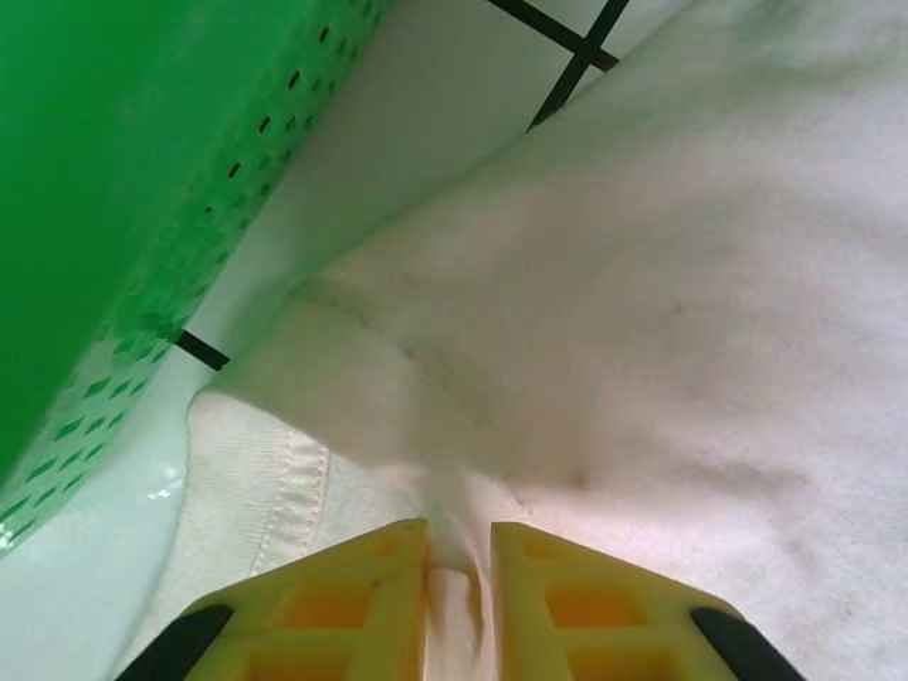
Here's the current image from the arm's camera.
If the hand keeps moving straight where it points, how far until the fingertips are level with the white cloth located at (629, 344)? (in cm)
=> approx. 3.7 cm
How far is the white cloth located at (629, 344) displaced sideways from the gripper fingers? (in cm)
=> 3.6 cm right
